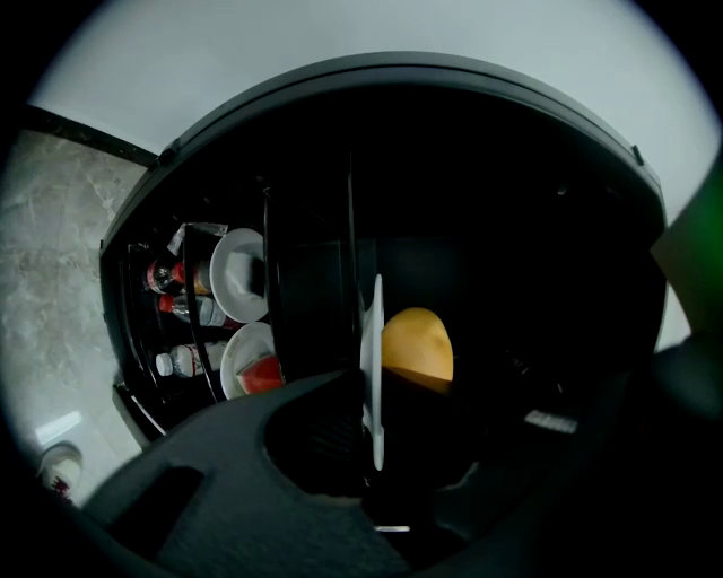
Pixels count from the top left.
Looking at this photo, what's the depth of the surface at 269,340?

10.3 in.

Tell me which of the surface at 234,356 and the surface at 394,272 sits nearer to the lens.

The surface at 234,356.

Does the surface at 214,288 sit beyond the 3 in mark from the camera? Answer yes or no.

Yes.

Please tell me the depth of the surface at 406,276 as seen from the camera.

12.8 in.

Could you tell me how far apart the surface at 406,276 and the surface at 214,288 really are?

12.4 in.

